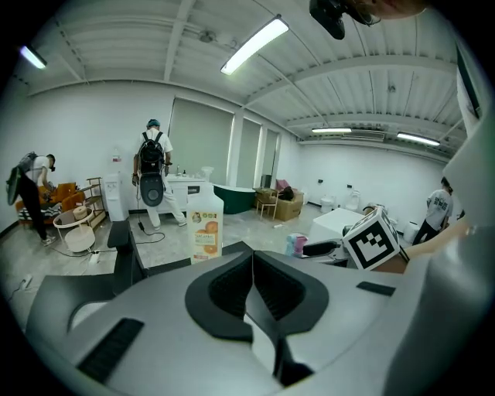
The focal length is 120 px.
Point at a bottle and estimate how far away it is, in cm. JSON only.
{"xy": [205, 206], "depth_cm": 28.8}
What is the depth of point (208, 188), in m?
0.30
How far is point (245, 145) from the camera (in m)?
3.18
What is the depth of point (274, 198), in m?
2.72
